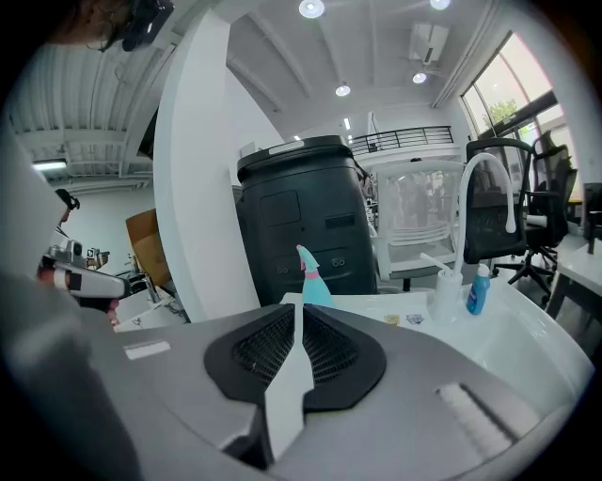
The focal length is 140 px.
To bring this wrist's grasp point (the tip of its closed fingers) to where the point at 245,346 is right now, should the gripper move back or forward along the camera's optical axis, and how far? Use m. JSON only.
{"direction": "back", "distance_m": 0.051}

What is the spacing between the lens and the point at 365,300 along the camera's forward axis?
352 millimetres

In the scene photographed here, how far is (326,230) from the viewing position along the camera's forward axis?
0.53 metres

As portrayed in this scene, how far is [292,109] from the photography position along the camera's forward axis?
4.28m

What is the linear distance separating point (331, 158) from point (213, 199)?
462mm

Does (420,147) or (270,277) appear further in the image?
(420,147)

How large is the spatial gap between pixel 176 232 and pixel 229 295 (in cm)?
27.3

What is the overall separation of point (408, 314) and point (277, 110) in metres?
6.56

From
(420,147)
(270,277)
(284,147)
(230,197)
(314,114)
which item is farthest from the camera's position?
(314,114)

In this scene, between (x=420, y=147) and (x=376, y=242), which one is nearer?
(x=376, y=242)

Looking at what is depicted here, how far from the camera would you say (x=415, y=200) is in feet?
1.75

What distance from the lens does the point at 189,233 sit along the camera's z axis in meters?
0.35

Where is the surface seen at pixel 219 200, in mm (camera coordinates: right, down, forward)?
(-297, -128, 462)

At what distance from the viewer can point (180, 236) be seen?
32.5 centimetres

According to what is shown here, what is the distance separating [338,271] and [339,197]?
0.29 m

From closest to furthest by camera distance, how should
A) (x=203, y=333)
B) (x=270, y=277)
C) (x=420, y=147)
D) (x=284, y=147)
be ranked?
(x=203, y=333) → (x=284, y=147) → (x=270, y=277) → (x=420, y=147)

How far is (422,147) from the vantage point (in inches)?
142.22

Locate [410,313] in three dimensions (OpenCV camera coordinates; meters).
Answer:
(0.261, 0.187, 0.267)

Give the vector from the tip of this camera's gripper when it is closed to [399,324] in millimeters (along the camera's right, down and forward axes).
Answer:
(228, 149, 147)

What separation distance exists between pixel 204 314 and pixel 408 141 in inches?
256.29

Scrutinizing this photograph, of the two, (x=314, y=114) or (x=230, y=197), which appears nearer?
(x=230, y=197)

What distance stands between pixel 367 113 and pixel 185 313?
679.6 cm

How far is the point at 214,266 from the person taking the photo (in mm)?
420

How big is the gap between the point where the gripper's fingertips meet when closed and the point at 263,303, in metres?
0.64

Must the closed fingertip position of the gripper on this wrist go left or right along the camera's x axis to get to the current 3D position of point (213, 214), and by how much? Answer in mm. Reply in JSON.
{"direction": "left", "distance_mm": 295}

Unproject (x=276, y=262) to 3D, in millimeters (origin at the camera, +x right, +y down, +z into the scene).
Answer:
(-109, 112, 582)

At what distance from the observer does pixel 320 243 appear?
54.2 cm
